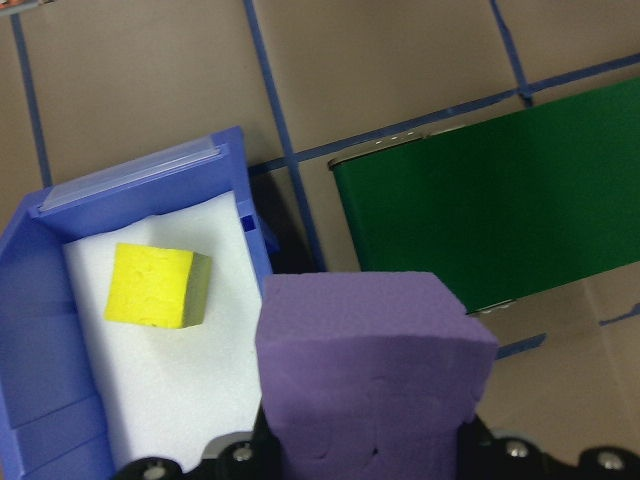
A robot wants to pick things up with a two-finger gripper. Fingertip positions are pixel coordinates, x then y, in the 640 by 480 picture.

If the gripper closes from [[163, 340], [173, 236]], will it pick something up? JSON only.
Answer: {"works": true}

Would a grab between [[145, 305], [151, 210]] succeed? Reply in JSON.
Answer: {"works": false, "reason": "finger_hits_object"}

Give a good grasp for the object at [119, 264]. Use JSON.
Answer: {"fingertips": [[158, 341], [169, 234]]}

